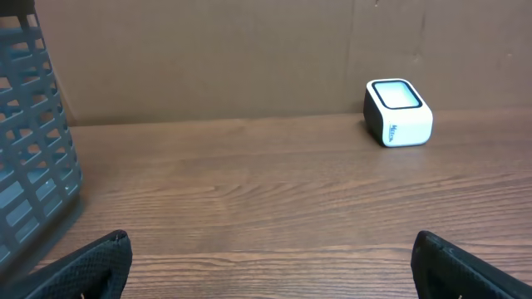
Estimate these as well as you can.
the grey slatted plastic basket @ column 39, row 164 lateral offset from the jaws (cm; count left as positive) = +23.7
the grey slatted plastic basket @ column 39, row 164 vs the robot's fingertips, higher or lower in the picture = higher
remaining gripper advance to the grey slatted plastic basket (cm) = 17.2
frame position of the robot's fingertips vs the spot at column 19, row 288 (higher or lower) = higher
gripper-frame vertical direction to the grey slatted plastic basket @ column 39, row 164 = down
